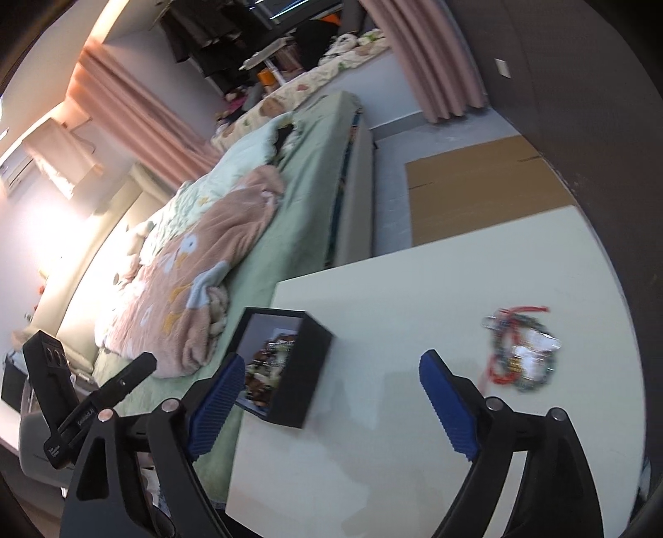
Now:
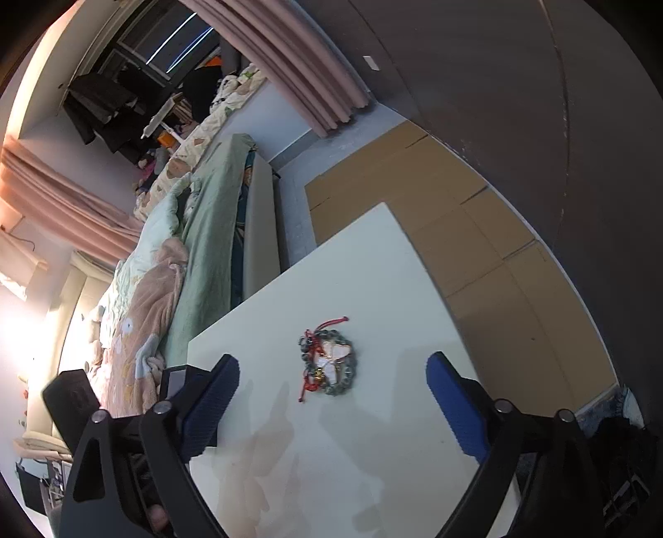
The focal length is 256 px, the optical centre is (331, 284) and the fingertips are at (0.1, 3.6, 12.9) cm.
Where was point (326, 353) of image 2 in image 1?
[527, 342]
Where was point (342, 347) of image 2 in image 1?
[551, 340]
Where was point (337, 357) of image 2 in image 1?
[542, 350]
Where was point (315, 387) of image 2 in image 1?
[507, 379]
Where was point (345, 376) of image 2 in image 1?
[544, 373]
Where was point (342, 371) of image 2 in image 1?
[542, 366]
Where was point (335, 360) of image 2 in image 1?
[539, 352]
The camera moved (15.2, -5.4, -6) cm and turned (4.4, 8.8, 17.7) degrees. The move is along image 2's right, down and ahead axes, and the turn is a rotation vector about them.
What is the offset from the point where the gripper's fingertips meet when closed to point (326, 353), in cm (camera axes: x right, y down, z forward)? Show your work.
Match in image 1: (527, 342)
Lens distortion: too large to triangulate
Depth ≈ 24.3 cm
Right of the camera ≈ -0.5 cm
Down from the camera ≈ 6.8 cm
Offset = (right, down, depth) - fingertips = (-0.5, 6.8, 24.3) - (0.1, 3.6, 12.9) = (-0.6, 3.2, 11.4) cm
If I closed now, would that point be between the fingertips? no
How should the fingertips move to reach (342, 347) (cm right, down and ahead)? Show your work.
Match in image 1: (551, 340)
Lens distortion: too large to triangulate
Depth ≈ 23.4 cm
Right of the camera ≈ 1.0 cm
Down from the camera ≈ 6.0 cm
Offset = (right, down, depth) - fingertips = (1.0, 6.0, 23.4) - (0.1, 3.6, 12.9) = (0.9, 2.4, 10.5) cm
If I closed now, would that point be between the fingertips? no
